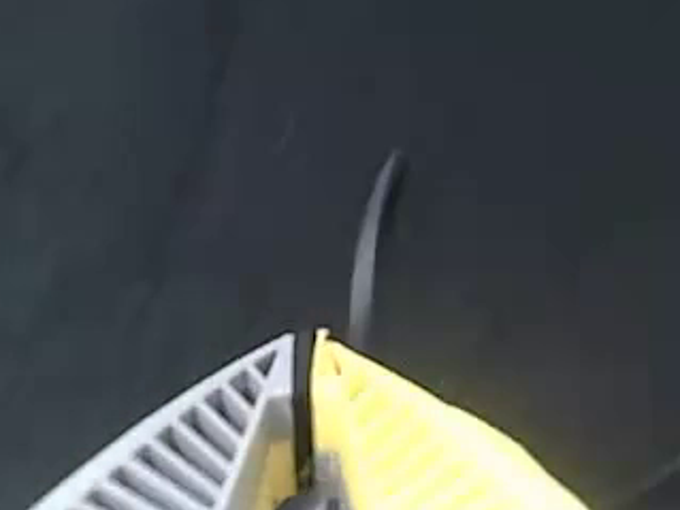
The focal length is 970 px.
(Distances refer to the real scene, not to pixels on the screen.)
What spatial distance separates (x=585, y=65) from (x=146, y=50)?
14.9cm

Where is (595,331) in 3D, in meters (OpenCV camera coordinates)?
(0.069, 0.021, 0.263)

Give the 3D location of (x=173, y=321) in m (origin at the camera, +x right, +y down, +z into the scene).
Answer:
(-0.044, 0.017, 0.257)

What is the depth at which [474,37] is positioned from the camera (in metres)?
0.335

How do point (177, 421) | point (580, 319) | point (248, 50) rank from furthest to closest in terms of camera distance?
point (248, 50) > point (580, 319) > point (177, 421)

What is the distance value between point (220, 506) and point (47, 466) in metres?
0.151

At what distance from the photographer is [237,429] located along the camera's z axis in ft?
0.358

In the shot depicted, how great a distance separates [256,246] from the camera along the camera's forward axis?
27.3 centimetres

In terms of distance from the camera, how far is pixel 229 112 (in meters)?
0.305

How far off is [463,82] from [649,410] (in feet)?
0.411

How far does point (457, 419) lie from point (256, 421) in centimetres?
2.2

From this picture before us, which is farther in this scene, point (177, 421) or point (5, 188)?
point (5, 188)

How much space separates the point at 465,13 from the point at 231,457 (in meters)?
0.267

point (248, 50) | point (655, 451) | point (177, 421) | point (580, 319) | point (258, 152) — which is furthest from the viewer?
point (248, 50)

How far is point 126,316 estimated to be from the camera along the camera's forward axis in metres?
0.257

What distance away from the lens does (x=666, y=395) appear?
9.96 inches

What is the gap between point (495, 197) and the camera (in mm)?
290

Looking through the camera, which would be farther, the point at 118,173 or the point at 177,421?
the point at 118,173

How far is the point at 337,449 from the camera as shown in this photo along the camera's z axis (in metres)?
0.110

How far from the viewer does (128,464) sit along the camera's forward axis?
98 millimetres

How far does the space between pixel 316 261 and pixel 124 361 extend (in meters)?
0.059

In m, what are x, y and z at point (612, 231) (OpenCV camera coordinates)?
(0.080, -0.007, 0.285)

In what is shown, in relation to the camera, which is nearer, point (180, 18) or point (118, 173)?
point (118, 173)
